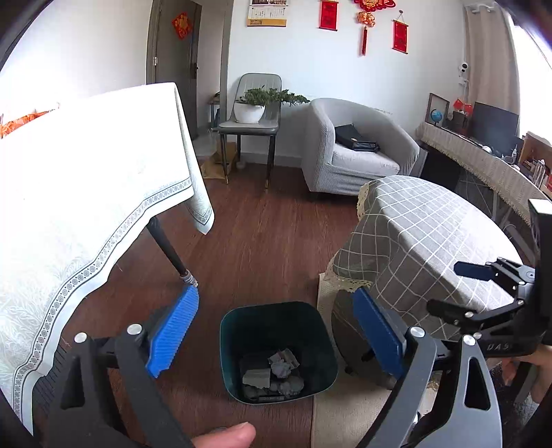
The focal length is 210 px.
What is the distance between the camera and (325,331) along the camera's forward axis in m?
0.401

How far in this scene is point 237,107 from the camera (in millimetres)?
1277

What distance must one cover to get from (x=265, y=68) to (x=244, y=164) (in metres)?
0.863

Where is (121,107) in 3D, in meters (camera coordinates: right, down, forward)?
(-0.254, -0.201, 0.240)

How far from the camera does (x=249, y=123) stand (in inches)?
53.17

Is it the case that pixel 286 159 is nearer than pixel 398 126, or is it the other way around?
pixel 398 126

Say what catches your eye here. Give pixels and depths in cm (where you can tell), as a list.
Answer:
- dark teal trash bin [318, 331]: 43.7 cm
- white cloth [86, 193]
- beige rug [345, 406]
- grey checked cloth [431, 241]: 28.5 cm
- plant [255, 113]: 130.0 cm
- armchair [363, 162]: 113.1 cm

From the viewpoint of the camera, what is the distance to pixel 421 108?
130.8 cm

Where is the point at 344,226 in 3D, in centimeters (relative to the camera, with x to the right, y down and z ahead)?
(40.4, -1.0, 118.3)

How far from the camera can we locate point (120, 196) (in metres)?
0.301

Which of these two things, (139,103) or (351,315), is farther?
(351,315)

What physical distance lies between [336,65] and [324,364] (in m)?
1.855

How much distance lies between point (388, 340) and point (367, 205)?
0.413 meters

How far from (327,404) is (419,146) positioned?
6.356 ft

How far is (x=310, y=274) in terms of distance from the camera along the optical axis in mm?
892

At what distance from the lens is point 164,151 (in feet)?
1.271

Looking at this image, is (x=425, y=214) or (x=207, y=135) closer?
(x=425, y=214)

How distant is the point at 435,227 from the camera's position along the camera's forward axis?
321 mm
